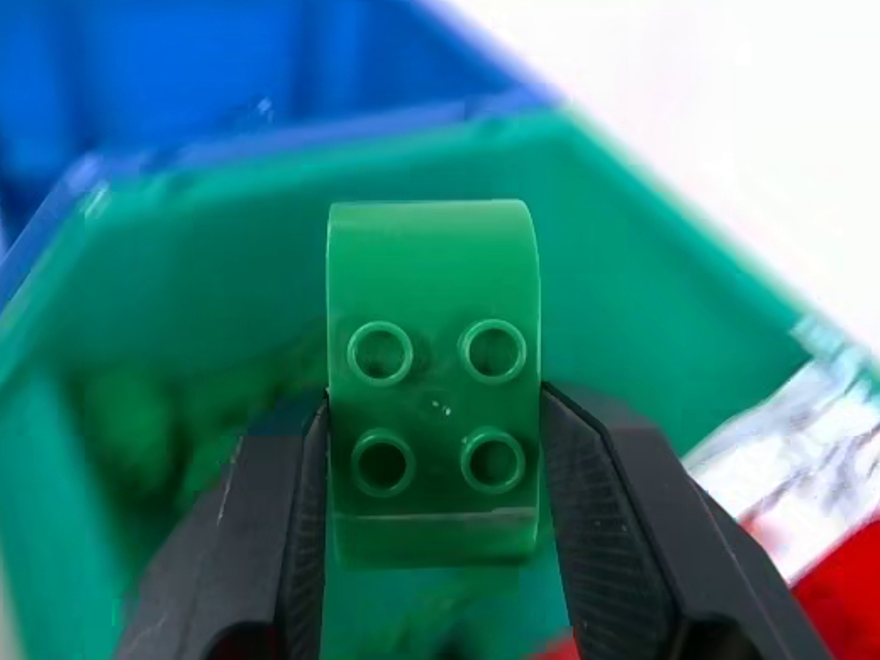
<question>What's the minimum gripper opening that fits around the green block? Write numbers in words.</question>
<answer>twenty-nine millimetres</answer>
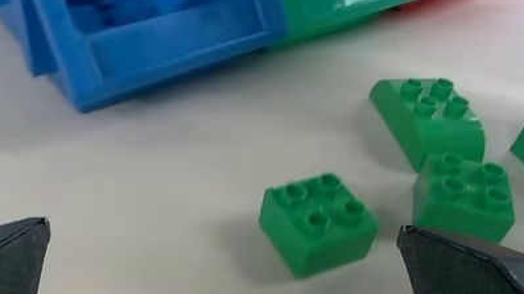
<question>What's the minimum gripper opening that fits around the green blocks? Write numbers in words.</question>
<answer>thirty-eight millimetres</answer>
